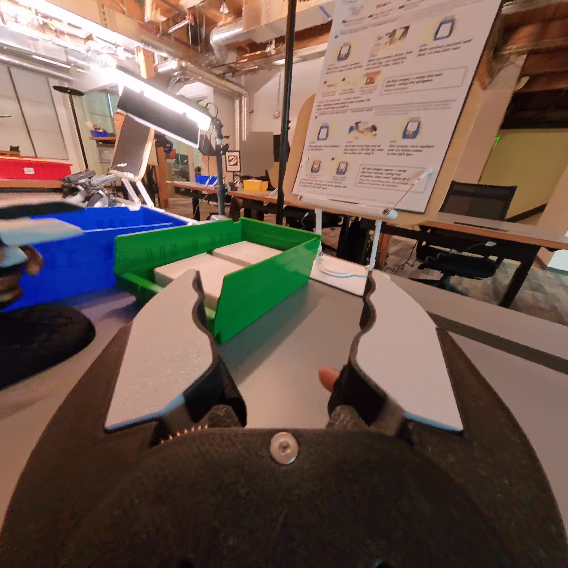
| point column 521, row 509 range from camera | 4.5 cm |
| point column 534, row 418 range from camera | 24.8 cm |
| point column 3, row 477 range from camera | 16.3 cm |
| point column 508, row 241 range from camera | 129.8 cm |
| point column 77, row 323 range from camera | 28.8 cm |
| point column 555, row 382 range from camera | 30.1 cm |
